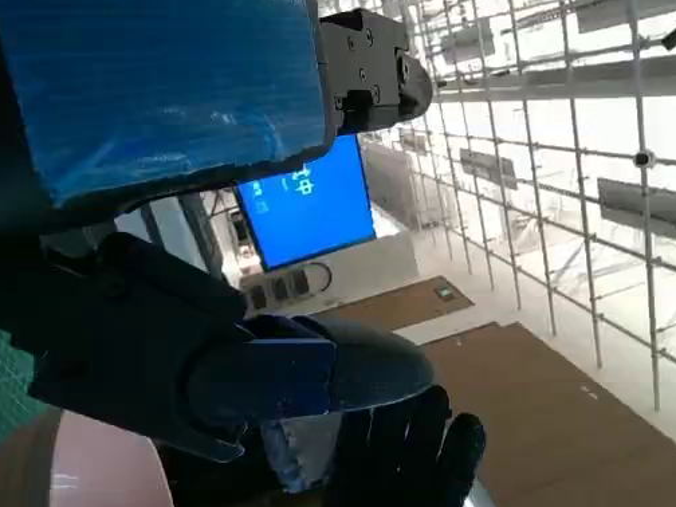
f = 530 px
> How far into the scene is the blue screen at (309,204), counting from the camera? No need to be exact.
about 1.4 m
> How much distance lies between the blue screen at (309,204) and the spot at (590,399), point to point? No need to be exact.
about 2.3 m
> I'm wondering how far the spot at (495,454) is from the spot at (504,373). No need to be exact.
about 0.7 m
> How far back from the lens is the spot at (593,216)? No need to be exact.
about 3.4 m
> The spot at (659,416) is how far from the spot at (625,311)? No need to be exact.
about 0.8 m
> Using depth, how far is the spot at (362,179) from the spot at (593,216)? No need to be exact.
about 2.6 m
